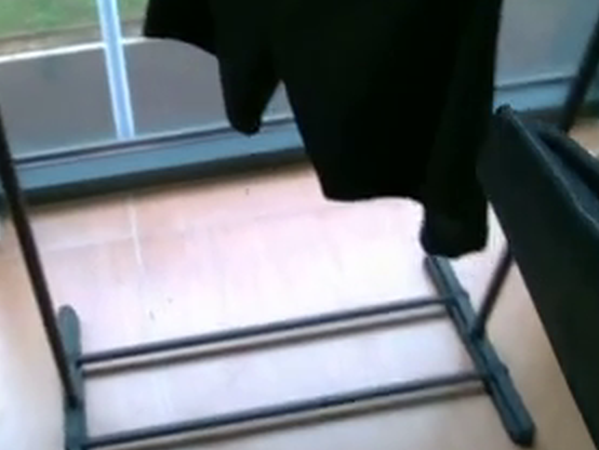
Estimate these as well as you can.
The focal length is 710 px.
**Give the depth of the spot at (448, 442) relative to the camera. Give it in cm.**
128.9 cm

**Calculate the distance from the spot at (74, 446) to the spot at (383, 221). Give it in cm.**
76.2 cm

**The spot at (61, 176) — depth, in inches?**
57.4 in

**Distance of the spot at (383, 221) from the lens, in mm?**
1536 mm

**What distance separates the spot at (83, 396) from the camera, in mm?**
1243 mm

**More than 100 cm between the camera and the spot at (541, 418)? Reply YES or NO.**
YES

